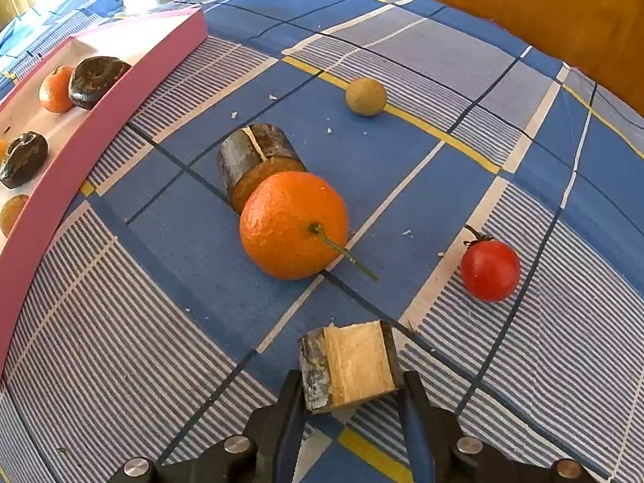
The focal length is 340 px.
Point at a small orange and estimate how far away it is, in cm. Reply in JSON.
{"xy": [293, 204], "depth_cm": 11.3}
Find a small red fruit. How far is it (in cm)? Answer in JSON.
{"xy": [490, 264], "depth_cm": 12.9}
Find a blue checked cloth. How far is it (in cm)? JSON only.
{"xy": [640, 353], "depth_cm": 13.8}
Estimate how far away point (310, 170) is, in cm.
16.3
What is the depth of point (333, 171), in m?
0.163
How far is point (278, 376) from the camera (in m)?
0.125
